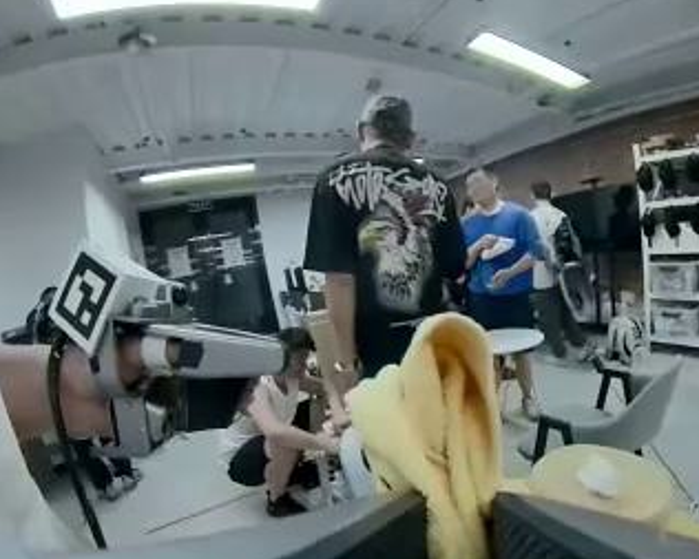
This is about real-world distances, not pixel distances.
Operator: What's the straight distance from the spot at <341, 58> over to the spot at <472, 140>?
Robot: Somewhere around 3.23m.
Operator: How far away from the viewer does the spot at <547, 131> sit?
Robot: It's about 3.74m away.
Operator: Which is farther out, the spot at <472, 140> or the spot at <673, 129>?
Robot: The spot at <472, 140> is more distant.
